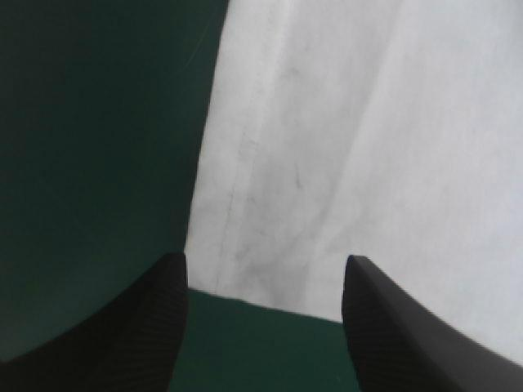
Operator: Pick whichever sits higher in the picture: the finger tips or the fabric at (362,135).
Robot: the fabric at (362,135)
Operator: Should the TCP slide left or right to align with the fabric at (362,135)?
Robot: right
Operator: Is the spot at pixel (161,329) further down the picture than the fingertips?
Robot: yes
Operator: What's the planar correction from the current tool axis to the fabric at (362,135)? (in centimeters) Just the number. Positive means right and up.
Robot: (3.3, 3.8)
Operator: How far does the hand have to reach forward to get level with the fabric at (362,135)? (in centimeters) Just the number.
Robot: 3.0
